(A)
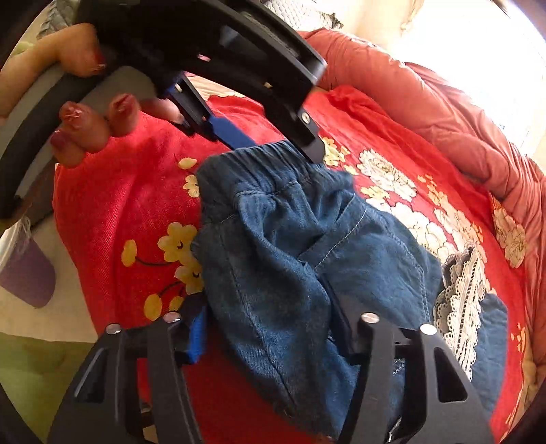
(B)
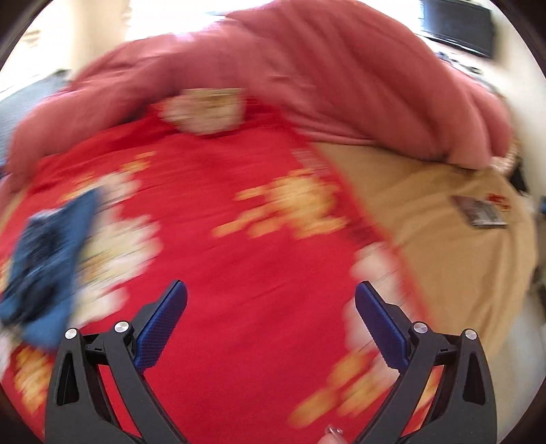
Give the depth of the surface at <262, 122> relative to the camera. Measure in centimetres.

about 32.5 cm

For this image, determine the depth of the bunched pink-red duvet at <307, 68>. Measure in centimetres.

about 28.4 cm

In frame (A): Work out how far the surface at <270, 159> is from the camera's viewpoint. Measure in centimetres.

about 11.4 cm

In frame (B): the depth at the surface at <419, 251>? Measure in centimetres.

about 16.7 cm

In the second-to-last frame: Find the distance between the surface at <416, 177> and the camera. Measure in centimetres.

about 32.2 cm

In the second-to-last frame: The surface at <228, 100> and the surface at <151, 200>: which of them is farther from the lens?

the surface at <228, 100>

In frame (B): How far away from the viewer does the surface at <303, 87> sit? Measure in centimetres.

about 30.8 cm

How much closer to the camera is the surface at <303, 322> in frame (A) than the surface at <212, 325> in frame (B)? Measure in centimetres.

4.2 cm

